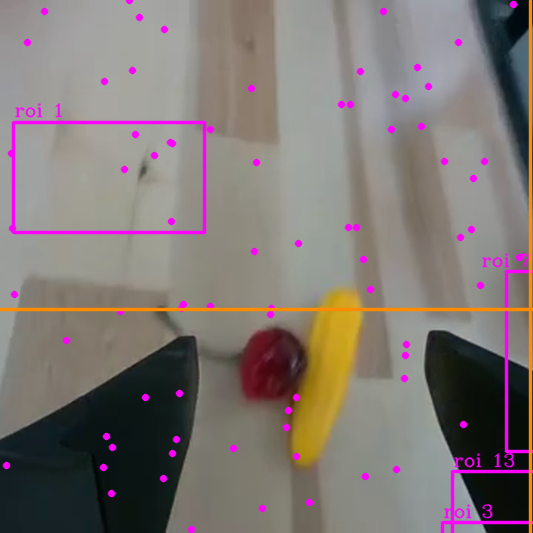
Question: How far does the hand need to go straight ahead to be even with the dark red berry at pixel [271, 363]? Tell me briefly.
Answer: 3.7 cm more.

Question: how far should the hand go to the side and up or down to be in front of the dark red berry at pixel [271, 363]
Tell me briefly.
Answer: Just 0.8 cm left and 2.5 cm down.

